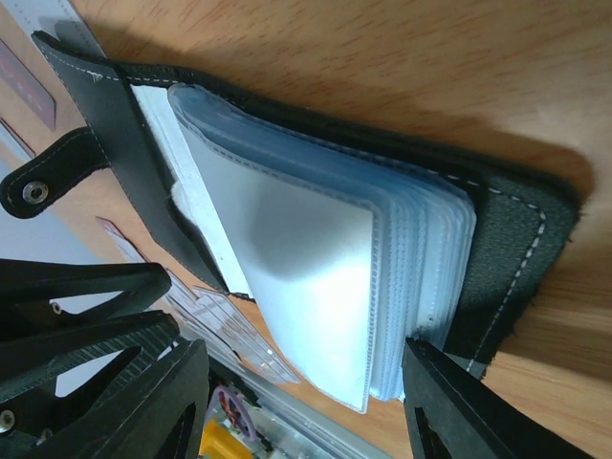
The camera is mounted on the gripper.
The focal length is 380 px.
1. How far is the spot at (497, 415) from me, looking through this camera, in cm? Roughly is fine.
~6 cm
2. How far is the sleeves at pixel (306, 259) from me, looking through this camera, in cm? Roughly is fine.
~8 cm
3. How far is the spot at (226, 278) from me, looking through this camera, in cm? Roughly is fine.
~16 cm
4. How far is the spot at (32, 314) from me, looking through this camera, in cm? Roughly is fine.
~16 cm
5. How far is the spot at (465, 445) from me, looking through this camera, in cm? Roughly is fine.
~6 cm
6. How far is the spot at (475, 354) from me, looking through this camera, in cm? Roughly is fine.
~8 cm
